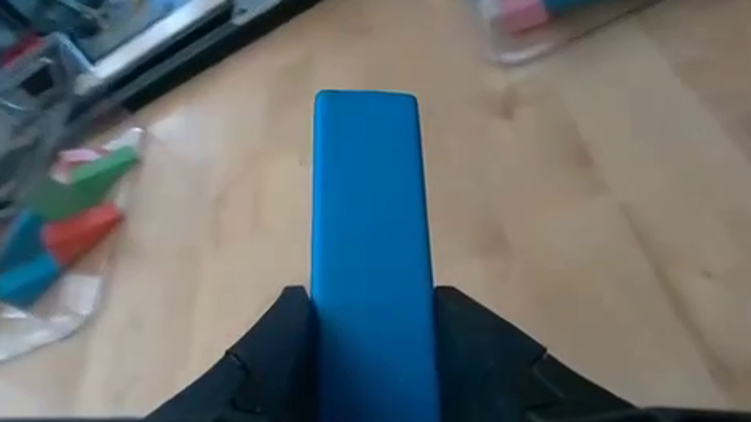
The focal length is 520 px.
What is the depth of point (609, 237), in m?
0.21
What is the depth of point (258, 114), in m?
0.41
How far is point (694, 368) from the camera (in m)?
0.17
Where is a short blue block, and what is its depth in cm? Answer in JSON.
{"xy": [369, 214], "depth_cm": 10.7}
